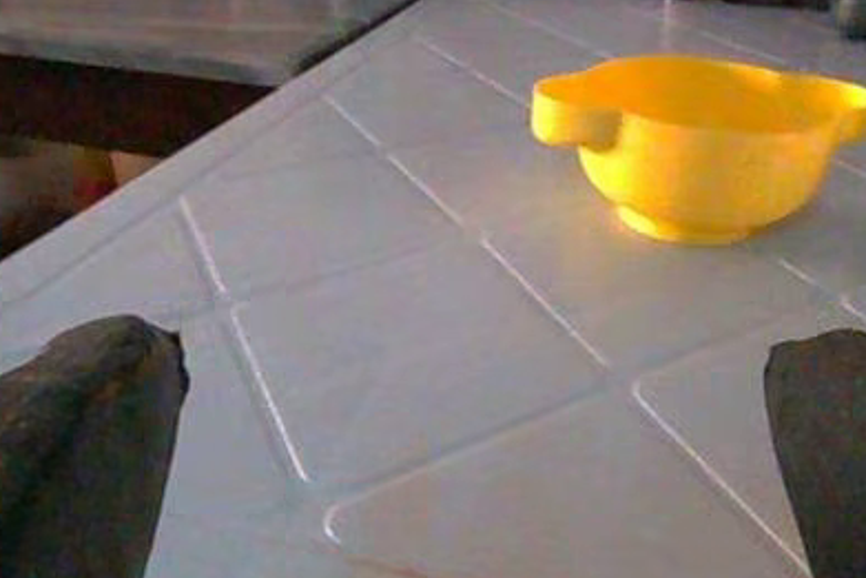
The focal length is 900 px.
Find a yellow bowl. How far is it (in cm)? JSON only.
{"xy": [705, 149], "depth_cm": 31.9}
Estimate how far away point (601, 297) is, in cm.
31.5
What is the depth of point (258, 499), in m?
0.220
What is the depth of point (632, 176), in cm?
33.9
